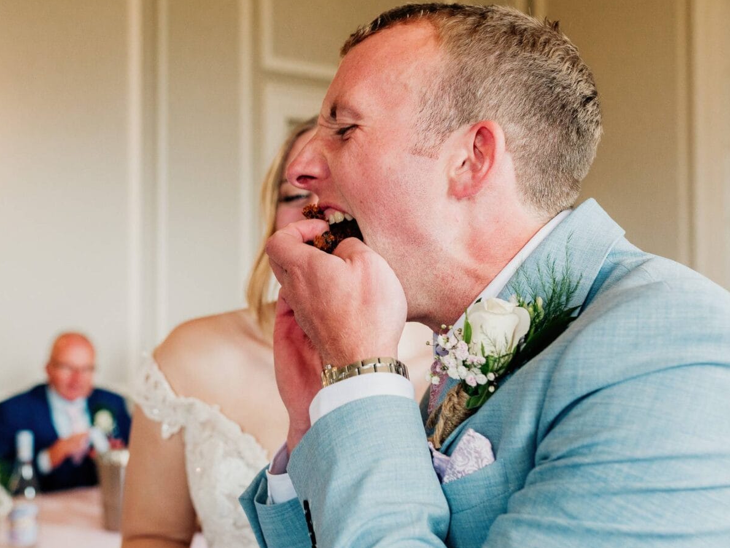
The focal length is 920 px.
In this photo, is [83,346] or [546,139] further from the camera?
[83,346]

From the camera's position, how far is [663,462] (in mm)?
777

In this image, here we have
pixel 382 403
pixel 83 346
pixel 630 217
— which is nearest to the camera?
pixel 382 403

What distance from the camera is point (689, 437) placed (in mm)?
780

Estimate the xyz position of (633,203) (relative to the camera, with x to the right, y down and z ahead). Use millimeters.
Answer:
(1694, -443, 5800)

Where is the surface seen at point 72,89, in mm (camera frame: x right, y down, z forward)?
(-1556, -981, 4919)

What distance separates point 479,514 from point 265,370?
1.12m

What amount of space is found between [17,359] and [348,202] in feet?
13.3

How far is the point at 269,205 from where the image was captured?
2.05 metres

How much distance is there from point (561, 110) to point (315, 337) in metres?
0.42

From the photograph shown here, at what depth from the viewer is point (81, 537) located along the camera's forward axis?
2866 millimetres

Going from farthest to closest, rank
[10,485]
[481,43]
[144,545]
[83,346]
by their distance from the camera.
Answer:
[83,346]
[10,485]
[144,545]
[481,43]

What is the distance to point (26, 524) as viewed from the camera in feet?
8.89

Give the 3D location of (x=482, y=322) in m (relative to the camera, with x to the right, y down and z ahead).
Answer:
(0.13, 0.05, 1.00)

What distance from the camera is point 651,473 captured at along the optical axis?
0.77 metres

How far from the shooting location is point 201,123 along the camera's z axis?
526 cm

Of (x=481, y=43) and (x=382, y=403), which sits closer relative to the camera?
(x=382, y=403)

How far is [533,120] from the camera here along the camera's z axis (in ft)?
3.70

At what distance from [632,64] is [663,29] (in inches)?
11.2

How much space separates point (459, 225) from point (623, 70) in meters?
5.17

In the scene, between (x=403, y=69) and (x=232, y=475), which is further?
(x=232, y=475)

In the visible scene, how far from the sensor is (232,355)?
6.50ft

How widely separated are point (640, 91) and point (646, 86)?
0.05m
